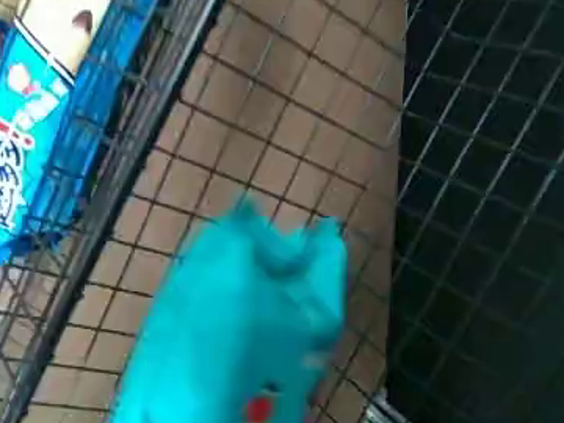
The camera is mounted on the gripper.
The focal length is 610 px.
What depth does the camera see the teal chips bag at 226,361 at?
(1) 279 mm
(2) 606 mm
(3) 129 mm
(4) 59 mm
3
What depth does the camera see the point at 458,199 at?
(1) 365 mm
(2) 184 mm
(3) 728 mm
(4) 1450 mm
3
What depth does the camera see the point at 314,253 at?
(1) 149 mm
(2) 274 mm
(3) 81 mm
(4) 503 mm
1
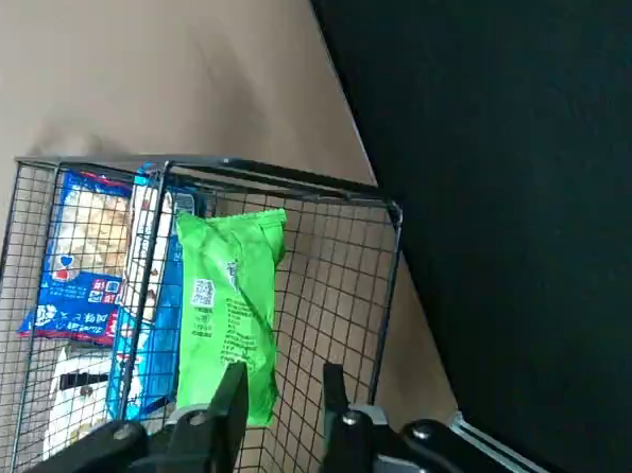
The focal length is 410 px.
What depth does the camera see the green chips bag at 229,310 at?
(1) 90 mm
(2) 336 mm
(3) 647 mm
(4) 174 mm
4
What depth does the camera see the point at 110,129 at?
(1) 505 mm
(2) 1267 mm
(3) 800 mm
1
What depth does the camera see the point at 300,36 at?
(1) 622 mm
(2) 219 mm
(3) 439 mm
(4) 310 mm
1
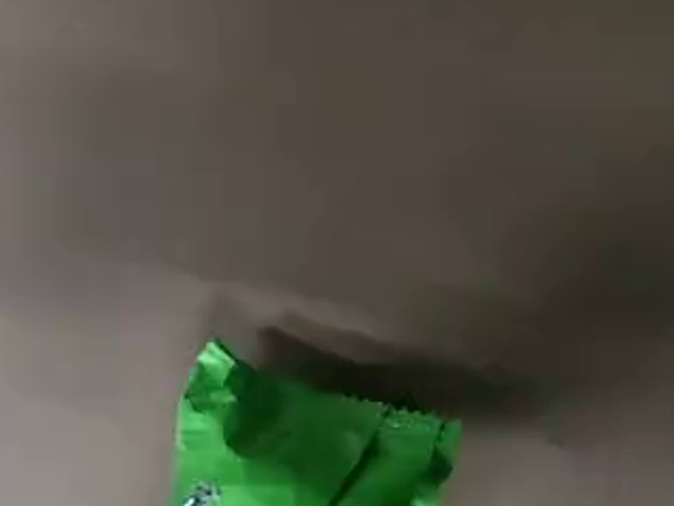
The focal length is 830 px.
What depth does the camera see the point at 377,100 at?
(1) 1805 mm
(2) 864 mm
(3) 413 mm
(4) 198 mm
4
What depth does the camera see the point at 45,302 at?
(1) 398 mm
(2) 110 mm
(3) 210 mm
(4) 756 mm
3
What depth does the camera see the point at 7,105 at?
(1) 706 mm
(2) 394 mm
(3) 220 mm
3
